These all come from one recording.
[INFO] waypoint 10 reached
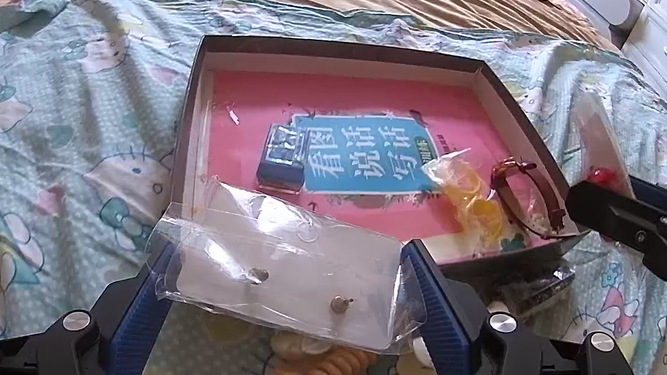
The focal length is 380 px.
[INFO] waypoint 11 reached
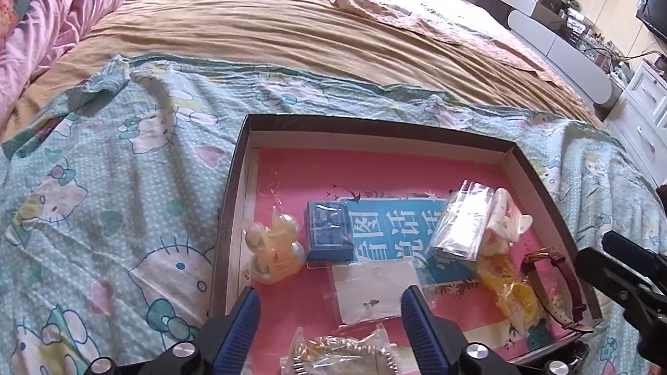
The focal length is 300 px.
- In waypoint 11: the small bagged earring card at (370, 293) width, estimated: 4 centimeters
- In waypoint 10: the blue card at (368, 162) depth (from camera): 29 centimeters
